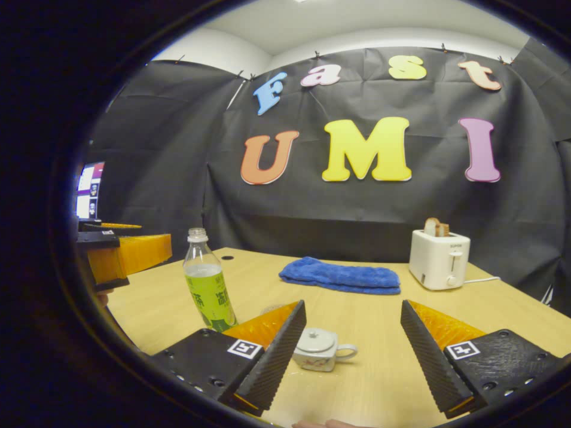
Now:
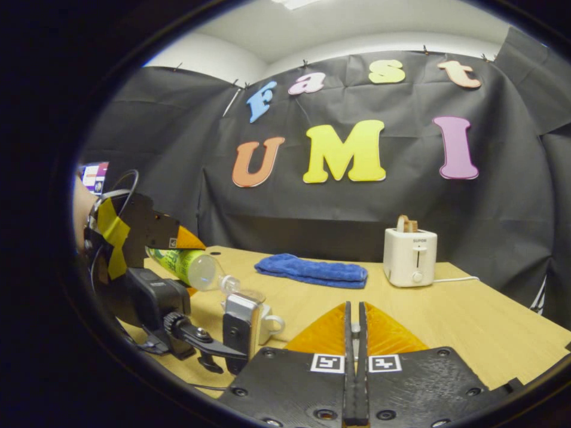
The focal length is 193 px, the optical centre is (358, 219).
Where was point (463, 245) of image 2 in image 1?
[482, 246]
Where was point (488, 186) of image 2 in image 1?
[507, 189]
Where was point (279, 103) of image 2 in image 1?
[291, 95]
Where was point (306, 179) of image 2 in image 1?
[326, 176]
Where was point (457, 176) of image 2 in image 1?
[481, 179]
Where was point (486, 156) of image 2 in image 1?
[507, 159]
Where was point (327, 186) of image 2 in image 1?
[348, 185]
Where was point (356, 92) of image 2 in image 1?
[375, 87]
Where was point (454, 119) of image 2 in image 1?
[478, 121]
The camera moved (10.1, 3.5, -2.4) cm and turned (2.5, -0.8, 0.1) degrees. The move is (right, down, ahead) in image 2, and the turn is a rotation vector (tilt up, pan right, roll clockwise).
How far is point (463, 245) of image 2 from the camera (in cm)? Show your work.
Match in image 1: (482, 246)
Lens distortion: too large to triangulate
Estimated depth ≈ 65.5 cm
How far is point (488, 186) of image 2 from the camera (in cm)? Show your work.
Match in image 1: (507, 189)
Lens distortion: too large to triangulate
Estimated depth ≈ 60.1 cm
